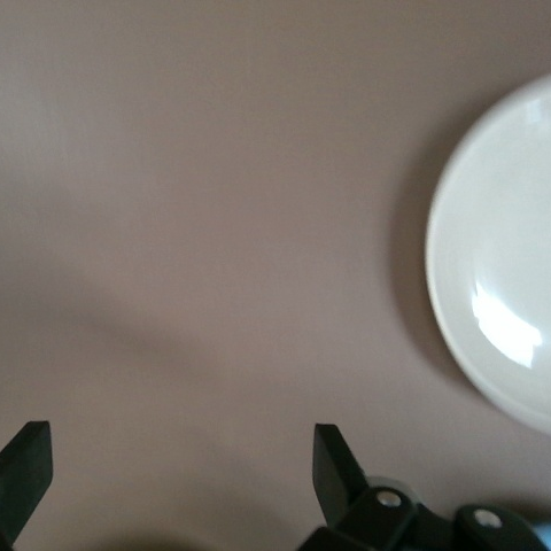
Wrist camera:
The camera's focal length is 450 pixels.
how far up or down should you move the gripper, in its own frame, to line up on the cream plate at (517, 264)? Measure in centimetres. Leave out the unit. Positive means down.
-6
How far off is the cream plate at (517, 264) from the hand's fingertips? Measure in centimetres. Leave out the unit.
22
